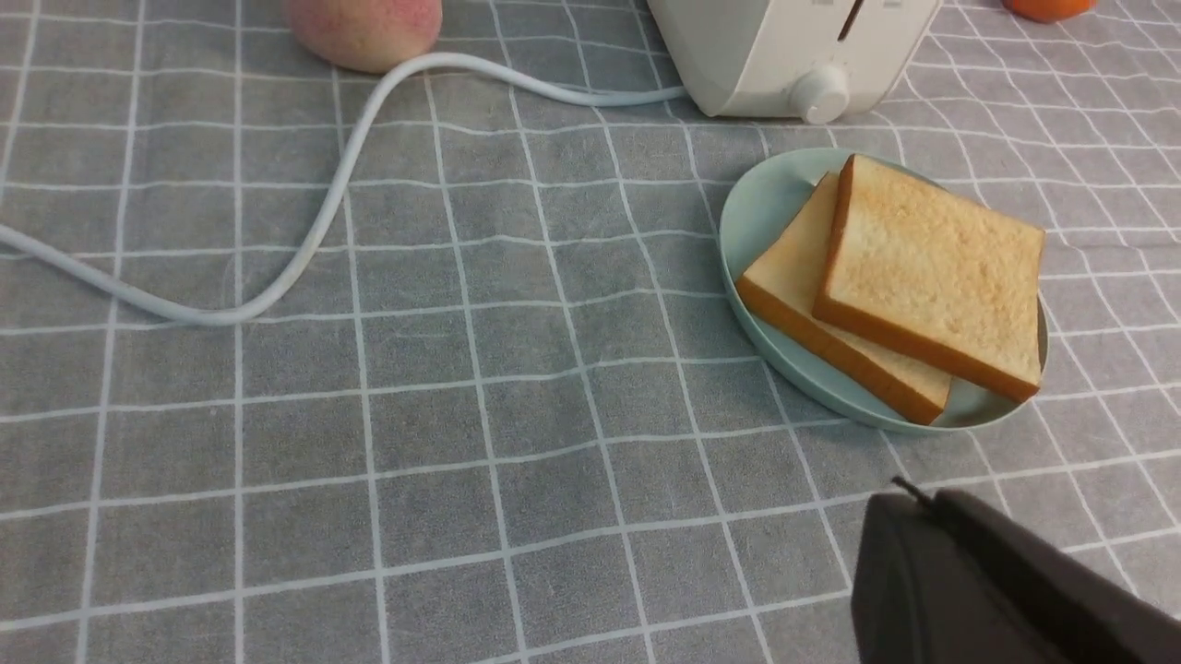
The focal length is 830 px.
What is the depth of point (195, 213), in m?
0.359
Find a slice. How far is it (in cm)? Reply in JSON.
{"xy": [933, 270], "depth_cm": 40.9}
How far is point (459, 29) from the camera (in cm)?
46.6
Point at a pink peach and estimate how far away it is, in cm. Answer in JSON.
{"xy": [366, 35], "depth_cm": 40.0}
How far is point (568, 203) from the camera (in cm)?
41.7
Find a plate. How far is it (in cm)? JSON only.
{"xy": [769, 195], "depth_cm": 44.3}
